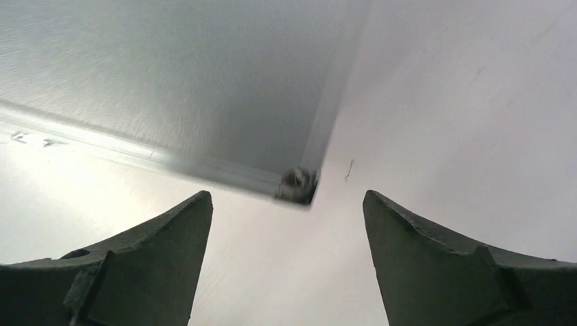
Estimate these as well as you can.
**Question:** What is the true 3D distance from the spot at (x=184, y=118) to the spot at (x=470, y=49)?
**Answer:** Roughly 29.0 cm.

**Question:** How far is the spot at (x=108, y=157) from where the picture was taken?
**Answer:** It's 25.4 cm away.

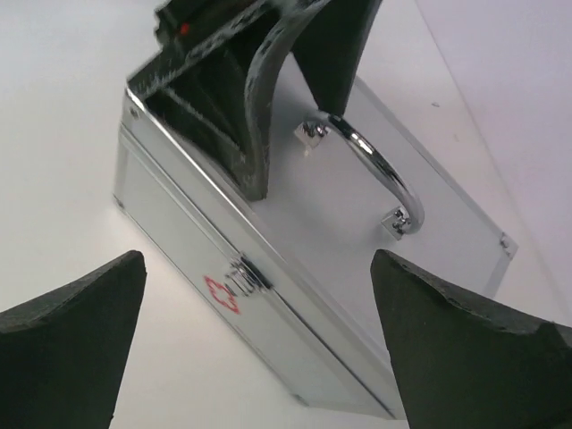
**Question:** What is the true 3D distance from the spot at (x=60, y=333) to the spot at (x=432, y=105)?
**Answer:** Roughly 60.6 cm.

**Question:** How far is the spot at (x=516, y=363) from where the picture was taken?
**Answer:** It's 6.9 cm away.

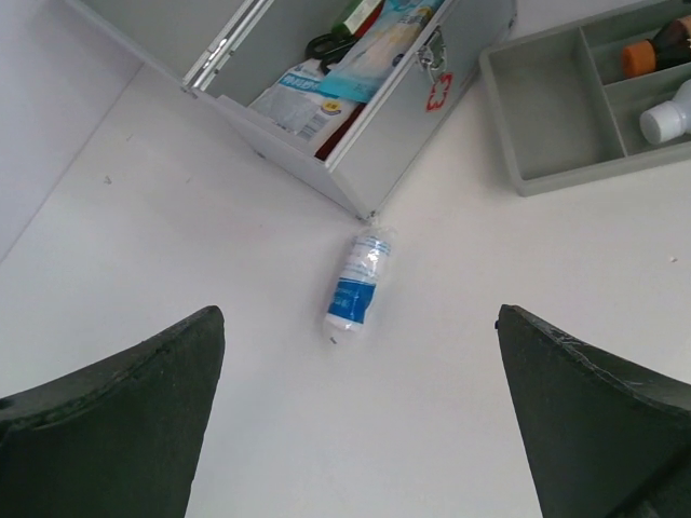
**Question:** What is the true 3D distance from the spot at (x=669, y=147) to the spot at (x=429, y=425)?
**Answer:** Roughly 29.2 cm.

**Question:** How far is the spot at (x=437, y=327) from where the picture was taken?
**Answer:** It's 39.0 cm away.

